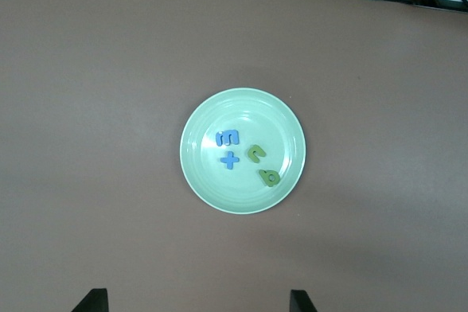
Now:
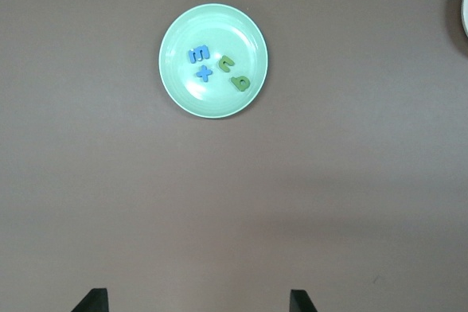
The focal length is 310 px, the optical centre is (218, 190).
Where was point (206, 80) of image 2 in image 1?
[230, 168]
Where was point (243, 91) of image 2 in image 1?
[270, 186]
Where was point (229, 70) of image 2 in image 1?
[259, 161]
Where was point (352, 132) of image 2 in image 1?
[390, 253]
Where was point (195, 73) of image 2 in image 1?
[219, 158]
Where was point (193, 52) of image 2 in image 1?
[220, 135]
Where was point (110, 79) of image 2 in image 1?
[124, 147]
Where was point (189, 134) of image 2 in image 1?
[201, 223]
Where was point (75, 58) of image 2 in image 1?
[91, 119]
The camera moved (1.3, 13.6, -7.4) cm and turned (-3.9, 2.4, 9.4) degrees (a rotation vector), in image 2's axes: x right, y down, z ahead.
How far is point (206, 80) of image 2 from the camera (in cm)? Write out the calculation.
Match in image 1: (230, 168)
Lens distortion: small
Without the rotation = (230, 168) rotated by (3.9, -2.4, -9.4) degrees = (212, 146)
Shift in y = 146 - 80 = 66 px
Pixels from centre = 146 - 190 = -44 px
Depth = (focal length * move down - pixels from centre * move ahead) / shift = (310 * 13.6 - (-44) * (-7.4)) / 66 = (4216 - 325.6) / 66 = 3890.4 / 66 = 58.9 cm
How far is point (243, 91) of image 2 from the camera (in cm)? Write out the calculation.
Match in image 1: (270, 186)
Lens distortion: small
Without the rotation = (270, 186) rotated by (3.9, -2.4, -9.4) degrees = (254, 158)
Shift in y = 158 - 91 = 67 px
Pixels from centre = 158 - 190 = -32 px
Depth = (focal length * move down - pixels from centre * move ahead) / shift = (310 * 13.6 - (-32) * (-7.4)) / 67 = (4216 - 236.8) / 67 = 3979.2 / 67 = 59.4 cm
